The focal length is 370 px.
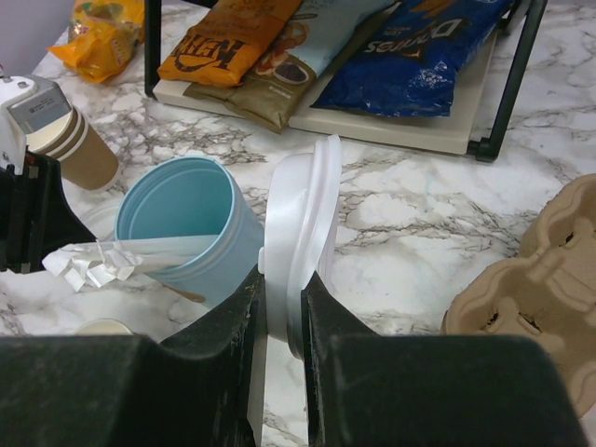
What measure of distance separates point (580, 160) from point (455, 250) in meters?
0.180

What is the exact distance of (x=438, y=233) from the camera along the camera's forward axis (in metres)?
0.401

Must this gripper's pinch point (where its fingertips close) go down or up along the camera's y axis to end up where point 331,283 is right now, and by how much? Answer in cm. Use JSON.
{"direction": "down", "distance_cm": 4.4}

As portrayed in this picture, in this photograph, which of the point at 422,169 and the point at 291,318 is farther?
the point at 422,169

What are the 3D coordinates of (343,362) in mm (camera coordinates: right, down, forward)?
(4, 13, 34)

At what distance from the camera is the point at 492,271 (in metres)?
0.289

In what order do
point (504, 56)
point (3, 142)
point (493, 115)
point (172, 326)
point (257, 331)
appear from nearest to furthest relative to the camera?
point (257, 331), point (3, 142), point (172, 326), point (493, 115), point (504, 56)

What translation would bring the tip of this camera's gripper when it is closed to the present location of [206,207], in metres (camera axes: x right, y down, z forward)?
(-0.086, -0.037, 0.207)

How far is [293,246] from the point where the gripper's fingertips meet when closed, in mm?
33

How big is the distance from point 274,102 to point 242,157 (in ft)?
0.298

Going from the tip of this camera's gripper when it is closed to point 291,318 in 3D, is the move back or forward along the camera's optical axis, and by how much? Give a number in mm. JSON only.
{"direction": "back", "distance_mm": 26}

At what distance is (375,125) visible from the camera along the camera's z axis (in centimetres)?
44.2

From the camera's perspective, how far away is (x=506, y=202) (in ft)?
1.316

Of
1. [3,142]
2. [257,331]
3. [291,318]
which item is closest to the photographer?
[257,331]

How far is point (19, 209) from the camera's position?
0.906 feet

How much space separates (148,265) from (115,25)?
1.868 feet

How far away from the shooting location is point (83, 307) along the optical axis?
45.0 cm

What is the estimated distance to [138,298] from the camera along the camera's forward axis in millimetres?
440

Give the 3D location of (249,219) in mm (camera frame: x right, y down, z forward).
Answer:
(-43, -5, 307)

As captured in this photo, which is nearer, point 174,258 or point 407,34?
point 174,258

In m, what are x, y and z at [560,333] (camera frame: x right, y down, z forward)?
(0.210, 0.088, 0.292)

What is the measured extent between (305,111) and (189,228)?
226mm

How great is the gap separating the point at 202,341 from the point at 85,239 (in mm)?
338

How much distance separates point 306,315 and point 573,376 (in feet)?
0.840

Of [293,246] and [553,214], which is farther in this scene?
[553,214]

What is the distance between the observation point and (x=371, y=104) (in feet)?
1.381

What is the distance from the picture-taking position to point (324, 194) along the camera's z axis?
12.1 cm
